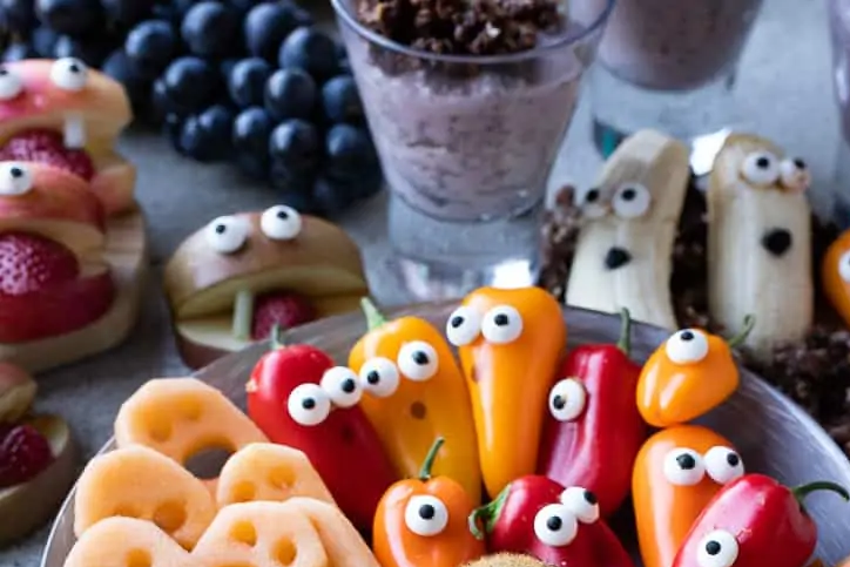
What is the Euclidean distance between the banana with chocolate chip eyes at pixel column 631, row 231 and the red mini pepper at pixel column 594, row 423 in mm? Roughly is fine. Leave out the unit. 121
I need the actual distance from the orange mini pepper at pixel column 508, row 373 to the point at column 750, row 216, not the on-screen one. Give it in mm. Roughly is fine. Leave out the unit. 146
For this image, is the banana with chocolate chip eyes at pixel column 631, row 231 less than 2000 mm away from the camera? Reply YES or NO. YES
For the point at column 675, row 115 and the red mini pepper at pixel column 594, row 423, whose distance to the camera is larger? point at column 675, row 115
Please tell me the depth of the orange mini pepper at pixel column 508, row 373 as seen from the camera. Give it in mm. Roughly is fine. Leave out the unit. 798
Tell me the distance between the camera and the point at column 438, row 275. Give it in mm. Roughly is fine. Leave out the unit. 916
Is the separation between the point at column 750, row 216 and the camera under 460 mm? Reply YES or NO. NO
Estimate how far from the lens the point at column 100, row 377 is. Give it in mm. Roughly is fine. Leave out the unit. 887
